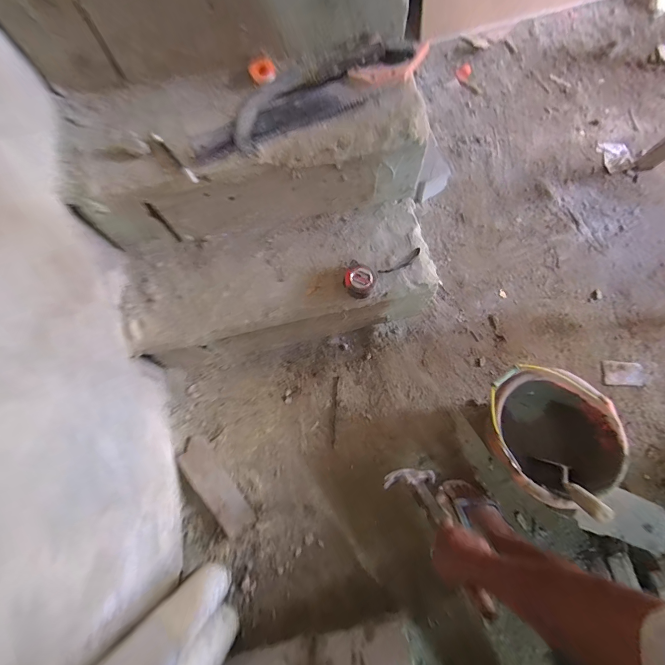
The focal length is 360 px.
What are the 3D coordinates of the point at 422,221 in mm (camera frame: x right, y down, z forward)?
(301, -370, 1190)

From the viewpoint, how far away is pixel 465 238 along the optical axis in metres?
1.157

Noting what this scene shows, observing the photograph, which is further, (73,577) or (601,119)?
(601,119)

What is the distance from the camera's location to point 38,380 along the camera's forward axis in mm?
544

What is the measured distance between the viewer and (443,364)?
1.042m

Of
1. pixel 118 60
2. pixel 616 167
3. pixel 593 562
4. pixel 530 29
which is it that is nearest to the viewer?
pixel 118 60

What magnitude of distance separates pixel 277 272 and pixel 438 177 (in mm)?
646

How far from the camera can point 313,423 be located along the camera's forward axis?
0.986 m

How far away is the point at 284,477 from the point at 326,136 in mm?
830

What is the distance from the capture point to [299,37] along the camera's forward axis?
738 millimetres

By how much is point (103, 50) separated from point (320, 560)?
122.1 cm

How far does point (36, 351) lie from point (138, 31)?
24.79 inches

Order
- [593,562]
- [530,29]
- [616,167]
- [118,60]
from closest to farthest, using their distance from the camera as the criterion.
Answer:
[118,60]
[593,562]
[616,167]
[530,29]

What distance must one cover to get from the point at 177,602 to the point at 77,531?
233 mm

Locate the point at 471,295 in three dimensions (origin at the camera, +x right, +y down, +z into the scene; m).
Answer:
(0.428, -0.114, 1.099)

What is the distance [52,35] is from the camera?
66.4 cm

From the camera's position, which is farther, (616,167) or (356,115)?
(616,167)

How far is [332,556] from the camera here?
0.908 meters

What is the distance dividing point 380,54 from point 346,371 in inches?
29.23

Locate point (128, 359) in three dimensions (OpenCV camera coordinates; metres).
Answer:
(-0.466, 0.062, 0.815)

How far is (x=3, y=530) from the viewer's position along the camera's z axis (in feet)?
1.446

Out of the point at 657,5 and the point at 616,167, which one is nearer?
the point at 616,167

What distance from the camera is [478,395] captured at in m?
1.002
